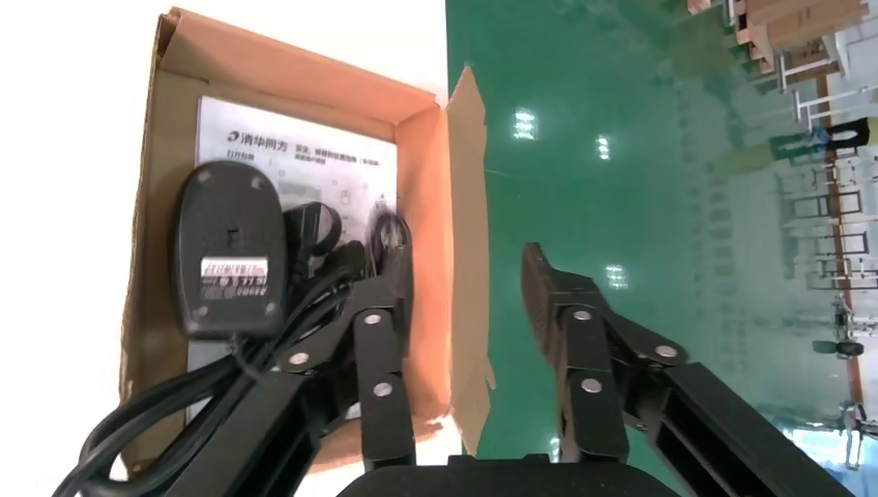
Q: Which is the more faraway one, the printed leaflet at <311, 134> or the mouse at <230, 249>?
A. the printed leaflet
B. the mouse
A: A
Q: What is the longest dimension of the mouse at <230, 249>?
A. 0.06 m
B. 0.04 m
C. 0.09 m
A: C
